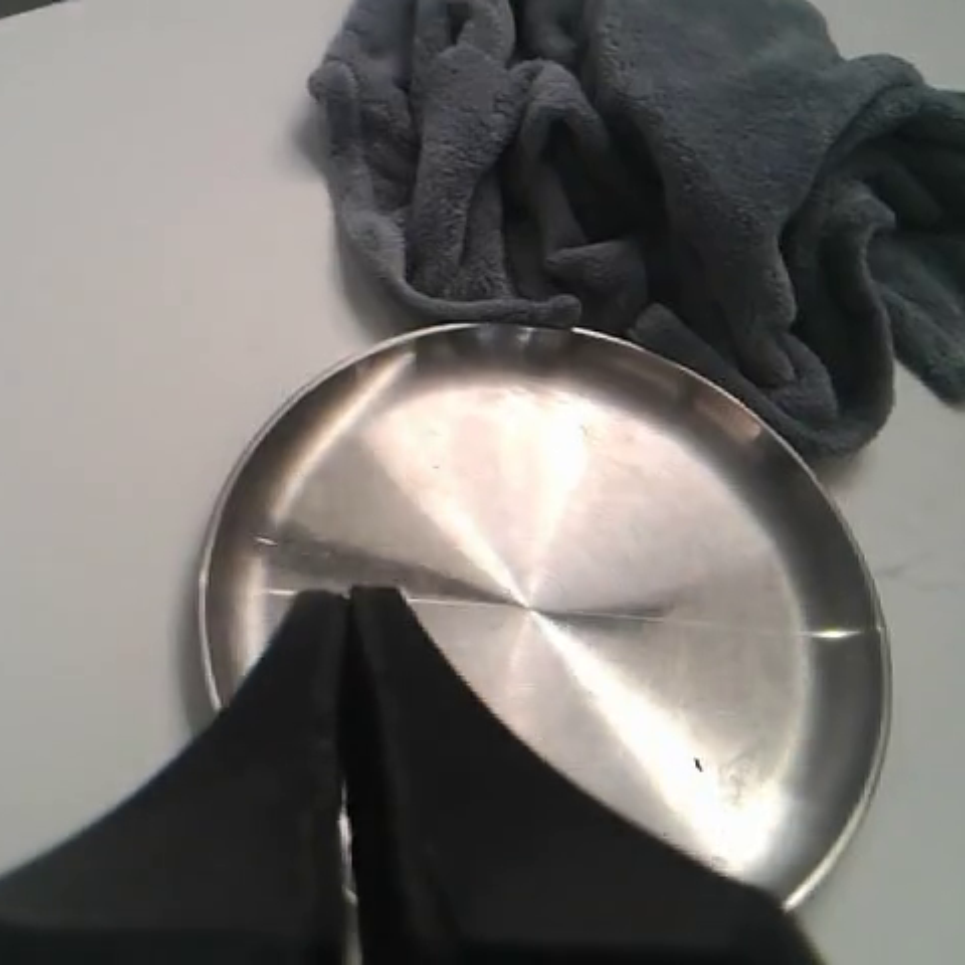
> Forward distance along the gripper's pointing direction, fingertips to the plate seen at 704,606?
About 24.2 cm
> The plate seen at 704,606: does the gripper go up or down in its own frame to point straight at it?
Down
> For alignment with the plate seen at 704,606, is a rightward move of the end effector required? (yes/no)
Yes
